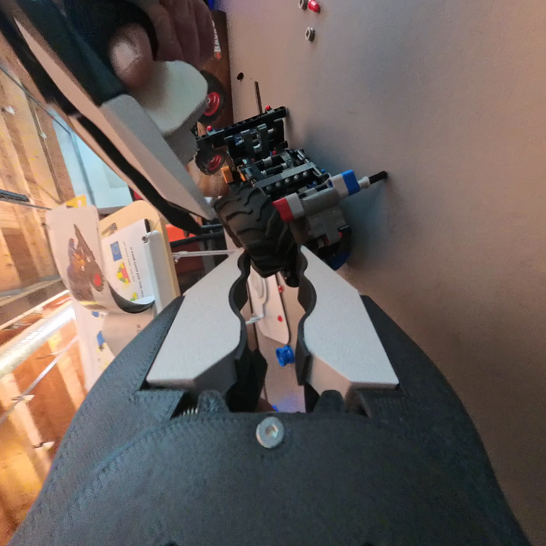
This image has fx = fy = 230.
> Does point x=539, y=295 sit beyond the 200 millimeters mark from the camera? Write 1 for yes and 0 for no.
0
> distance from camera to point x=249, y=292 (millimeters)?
531 millimeters
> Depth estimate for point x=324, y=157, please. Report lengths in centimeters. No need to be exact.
21 centimeters
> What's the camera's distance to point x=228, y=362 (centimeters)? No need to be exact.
7 centimeters
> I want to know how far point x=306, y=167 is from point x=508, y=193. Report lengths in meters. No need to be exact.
0.12 meters
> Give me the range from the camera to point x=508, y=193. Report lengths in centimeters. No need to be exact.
10 centimeters
